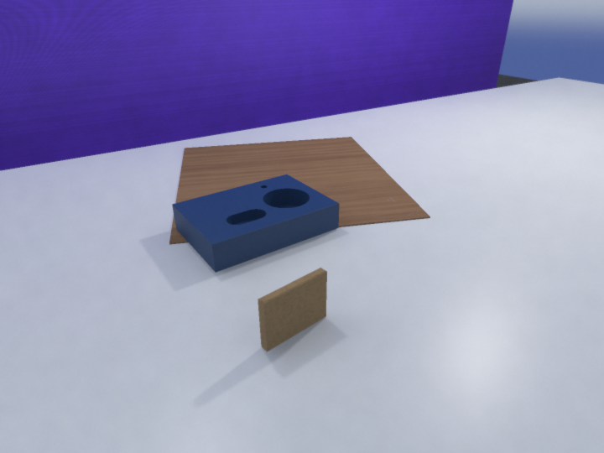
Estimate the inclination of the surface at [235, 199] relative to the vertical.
90°.
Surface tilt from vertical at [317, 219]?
0°.
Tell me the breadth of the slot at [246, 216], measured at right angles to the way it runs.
21 millimetres.
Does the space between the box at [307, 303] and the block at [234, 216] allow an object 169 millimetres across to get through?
No.
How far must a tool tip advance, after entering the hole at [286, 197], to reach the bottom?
18 millimetres.
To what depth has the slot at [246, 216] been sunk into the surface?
10 millimetres.
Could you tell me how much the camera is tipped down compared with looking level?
29°.
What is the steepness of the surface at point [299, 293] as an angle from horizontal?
90°.
